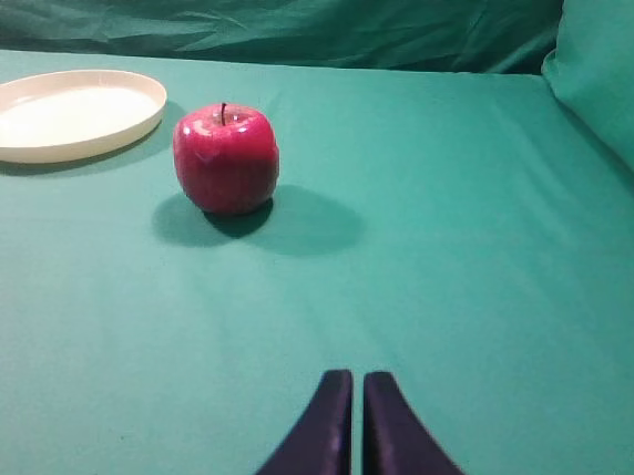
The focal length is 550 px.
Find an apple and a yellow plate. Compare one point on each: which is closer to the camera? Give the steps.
Apple: at (225, 157), depth: about 37.0 cm
Yellow plate: at (78, 110), depth: about 55.5 cm
Comparison: 37.0 < 55.5
Closer to the camera: apple
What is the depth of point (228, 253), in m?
0.38
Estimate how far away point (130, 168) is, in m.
0.47
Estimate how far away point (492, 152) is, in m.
0.51
